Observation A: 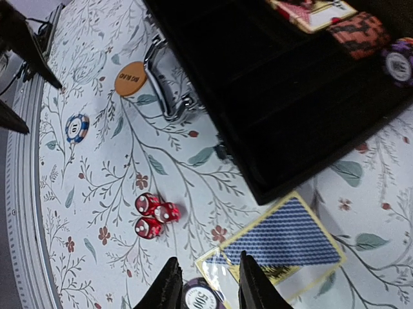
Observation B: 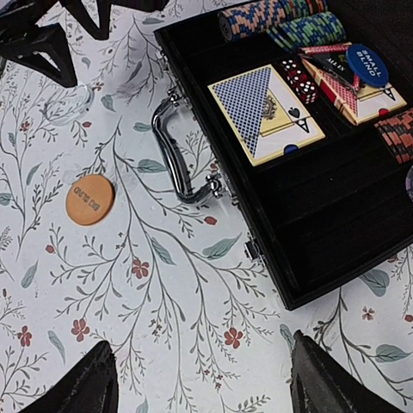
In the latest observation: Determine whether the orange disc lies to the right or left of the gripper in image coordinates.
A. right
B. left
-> B
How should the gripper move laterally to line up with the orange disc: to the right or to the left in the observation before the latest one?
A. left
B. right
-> A
